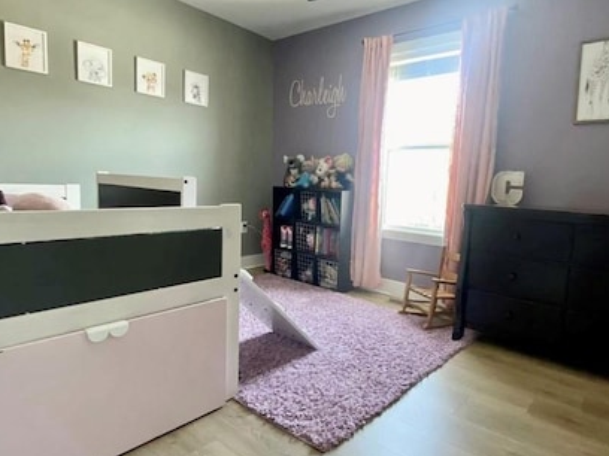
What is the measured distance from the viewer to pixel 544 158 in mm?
2319

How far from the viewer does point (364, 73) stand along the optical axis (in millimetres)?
3188

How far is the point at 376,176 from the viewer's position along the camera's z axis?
3159 mm

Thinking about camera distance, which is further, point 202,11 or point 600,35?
point 202,11

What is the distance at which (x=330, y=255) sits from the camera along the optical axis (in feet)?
11.4

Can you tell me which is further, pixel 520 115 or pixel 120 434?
pixel 520 115

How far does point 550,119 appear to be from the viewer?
228cm

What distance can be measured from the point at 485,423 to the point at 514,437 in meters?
0.12

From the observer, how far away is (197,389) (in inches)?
61.8

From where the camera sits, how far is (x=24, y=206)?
1496 millimetres

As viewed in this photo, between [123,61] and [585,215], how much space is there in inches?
133

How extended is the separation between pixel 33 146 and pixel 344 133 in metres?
2.33

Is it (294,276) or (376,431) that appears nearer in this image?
(376,431)

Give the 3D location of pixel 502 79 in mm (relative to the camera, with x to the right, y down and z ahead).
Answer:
(1399, -1040, 2455)

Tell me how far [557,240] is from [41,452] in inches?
89.9

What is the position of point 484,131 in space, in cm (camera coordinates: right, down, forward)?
(128, -68, 249)

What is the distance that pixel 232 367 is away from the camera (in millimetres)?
1691

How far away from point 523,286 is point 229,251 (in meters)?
1.60

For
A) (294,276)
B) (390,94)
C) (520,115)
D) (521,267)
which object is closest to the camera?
(521,267)

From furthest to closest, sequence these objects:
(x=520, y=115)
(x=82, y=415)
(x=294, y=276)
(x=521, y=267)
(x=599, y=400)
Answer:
1. (x=294, y=276)
2. (x=520, y=115)
3. (x=521, y=267)
4. (x=599, y=400)
5. (x=82, y=415)

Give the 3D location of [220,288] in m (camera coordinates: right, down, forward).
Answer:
(-0.33, 0.25, 1.60)

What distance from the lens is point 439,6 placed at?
2783 mm

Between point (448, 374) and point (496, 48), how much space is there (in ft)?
7.06
